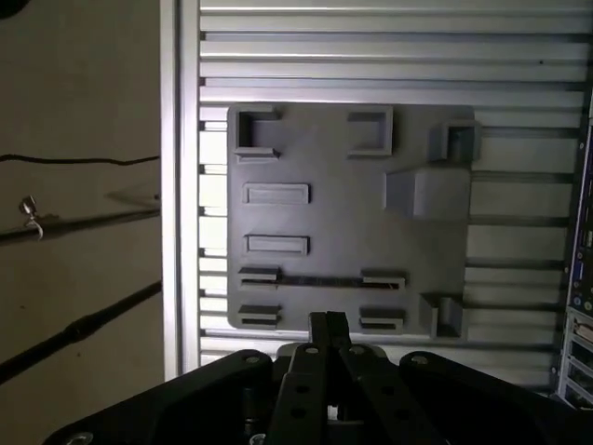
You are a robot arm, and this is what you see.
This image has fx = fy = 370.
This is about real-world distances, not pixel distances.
| the spot at pixel [553, 15]–the spot at pixel [149, 274] distance | 119.1 cm |
| the spot at pixel [149, 274] depth (from camera) | 120.7 cm |
| camera-to-spot at pixel [545, 139] distance | 32.0 cm |
